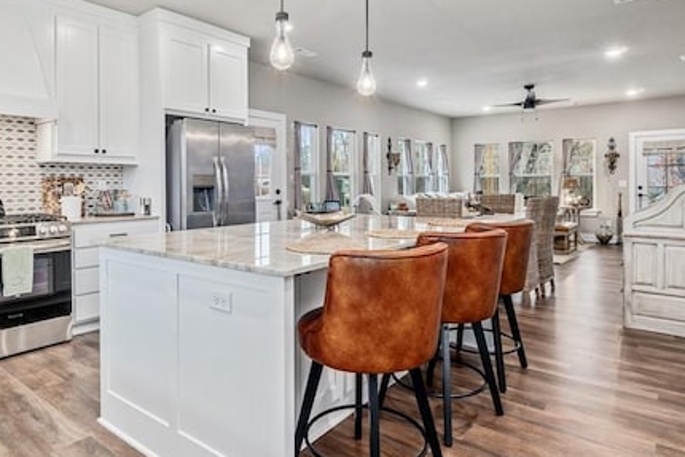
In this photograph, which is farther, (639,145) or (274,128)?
(639,145)

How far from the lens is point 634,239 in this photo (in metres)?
4.10

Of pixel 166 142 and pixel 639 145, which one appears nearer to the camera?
pixel 166 142

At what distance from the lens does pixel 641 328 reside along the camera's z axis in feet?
13.6

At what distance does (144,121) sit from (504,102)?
22.9 ft

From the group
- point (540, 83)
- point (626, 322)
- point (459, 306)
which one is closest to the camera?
point (459, 306)

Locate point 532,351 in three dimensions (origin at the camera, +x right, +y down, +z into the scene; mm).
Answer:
(1341, 857, 3641)

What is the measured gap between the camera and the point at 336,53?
5.59 m

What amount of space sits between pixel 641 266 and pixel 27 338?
471 cm

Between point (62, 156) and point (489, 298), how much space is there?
3.43 metres

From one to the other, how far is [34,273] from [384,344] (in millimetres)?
2929

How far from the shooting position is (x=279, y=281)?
1.67 metres

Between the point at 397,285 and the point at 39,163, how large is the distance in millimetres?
3686

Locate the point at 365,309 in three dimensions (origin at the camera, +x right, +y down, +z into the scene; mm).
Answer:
(73, 268, 1675)

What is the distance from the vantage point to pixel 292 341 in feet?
5.64

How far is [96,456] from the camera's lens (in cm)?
219

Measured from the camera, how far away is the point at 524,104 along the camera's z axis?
7.54 metres

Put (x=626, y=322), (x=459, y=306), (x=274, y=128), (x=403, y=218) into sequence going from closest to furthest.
(x=459, y=306) < (x=403, y=218) < (x=626, y=322) < (x=274, y=128)

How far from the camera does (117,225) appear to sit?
3936 millimetres

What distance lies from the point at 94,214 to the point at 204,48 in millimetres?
1843

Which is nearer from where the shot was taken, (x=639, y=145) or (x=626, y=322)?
(x=626, y=322)

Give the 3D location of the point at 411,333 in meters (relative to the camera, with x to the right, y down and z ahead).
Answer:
(0.23, 0.36, 1.74)

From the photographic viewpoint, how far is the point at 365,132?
823 centimetres
